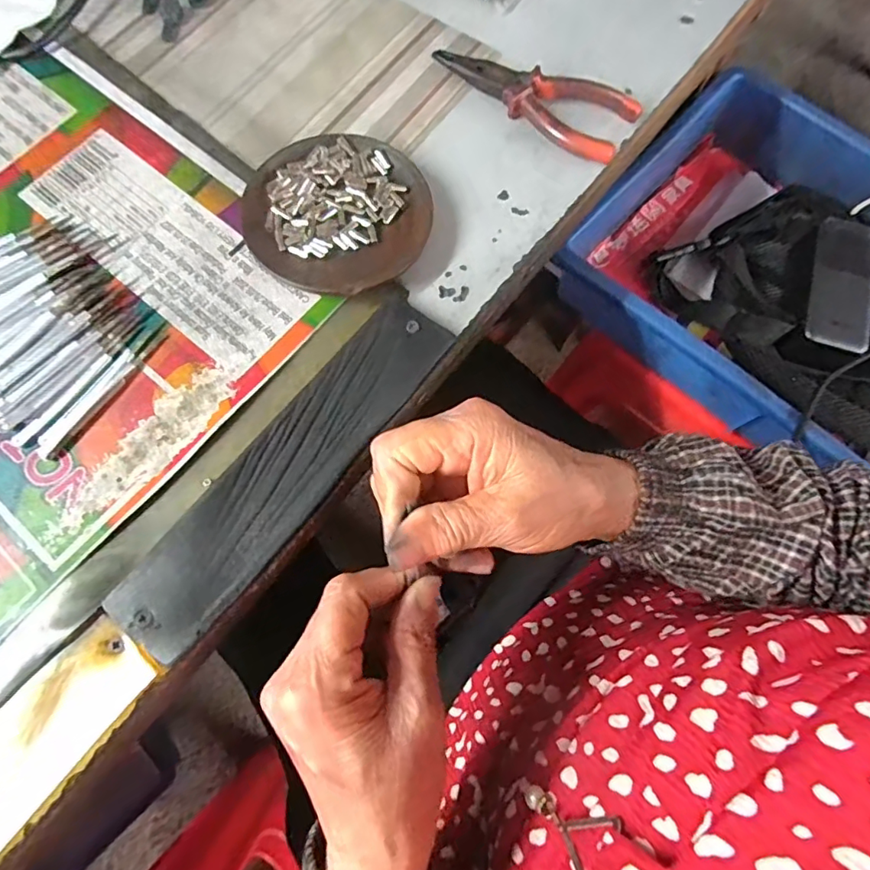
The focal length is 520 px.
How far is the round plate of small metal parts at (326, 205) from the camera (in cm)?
32.5
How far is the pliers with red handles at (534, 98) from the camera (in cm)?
35.6
